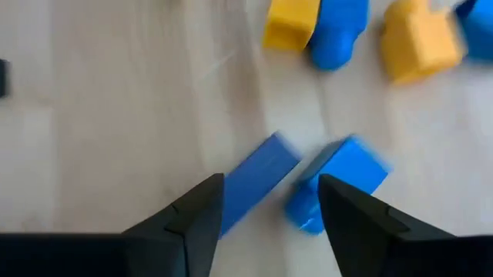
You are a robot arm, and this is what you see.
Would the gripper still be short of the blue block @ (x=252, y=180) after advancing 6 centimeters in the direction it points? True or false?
false
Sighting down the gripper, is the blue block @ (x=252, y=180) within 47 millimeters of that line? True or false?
true
